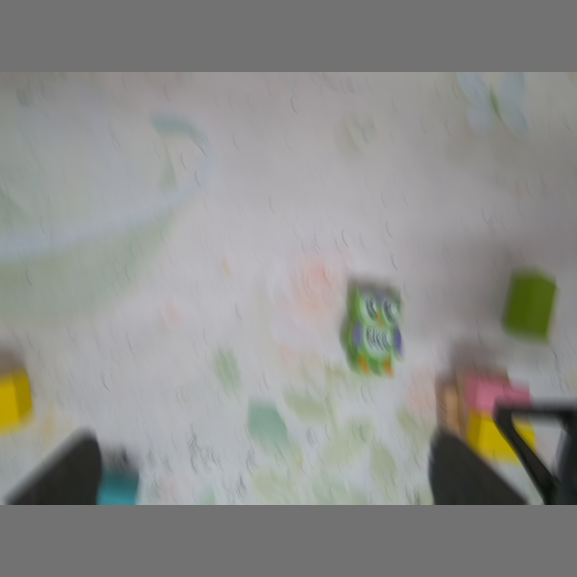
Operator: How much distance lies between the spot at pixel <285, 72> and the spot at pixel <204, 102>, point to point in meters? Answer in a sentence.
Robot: In the real scene, the spot at pixel <285, 72> and the spot at pixel <204, 102> are separated by 0.090 m, point to point.
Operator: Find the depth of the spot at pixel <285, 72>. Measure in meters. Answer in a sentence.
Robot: From the lens, the spot at pixel <285, 72> is about 0.356 m away.
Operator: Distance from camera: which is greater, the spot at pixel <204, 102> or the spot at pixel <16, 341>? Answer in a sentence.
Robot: Depth comparison of the spot at pixel <204, 102> and the spot at pixel <16, 341>: the farther is the spot at pixel <204, 102>.
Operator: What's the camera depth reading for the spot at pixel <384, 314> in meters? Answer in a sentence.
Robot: Along the camera's viewing axis, the spot at pixel <384, 314> is 0.362 m out.
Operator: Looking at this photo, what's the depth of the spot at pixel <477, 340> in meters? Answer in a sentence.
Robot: The camera is separated from the spot at pixel <477, 340> by 0.417 m.
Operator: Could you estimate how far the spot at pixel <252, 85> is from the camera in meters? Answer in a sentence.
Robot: By my estimate, the spot at pixel <252, 85> is 0.345 m from the camera.
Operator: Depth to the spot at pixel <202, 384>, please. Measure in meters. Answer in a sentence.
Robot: From the lens, the spot at pixel <202, 384> is about 0.326 m away.
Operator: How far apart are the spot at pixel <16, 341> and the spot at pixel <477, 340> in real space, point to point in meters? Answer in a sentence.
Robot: The distance from the spot at pixel <16, 341> to the spot at pixel <477, 340> is 0.431 m.
